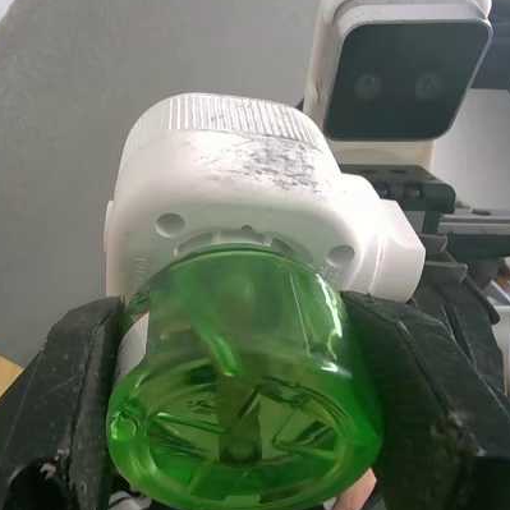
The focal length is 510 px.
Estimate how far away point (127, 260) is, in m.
0.099
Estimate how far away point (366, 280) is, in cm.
10.6
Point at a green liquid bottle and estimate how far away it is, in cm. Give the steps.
Pixel: (242, 400)
Opposite edges: (106, 432), (353, 343)
Size in the image = √((353 − 106)² + (432 − 343)²) = 263 px
True size ≈ 4.0 cm
Depth = focal length × true size / size in the image = 510 × 4.0 / 263 = 7.8 cm
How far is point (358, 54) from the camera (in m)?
0.144
